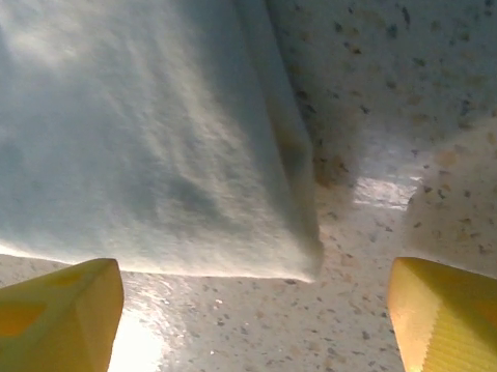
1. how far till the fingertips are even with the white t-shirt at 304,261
Something like 0.011 m.
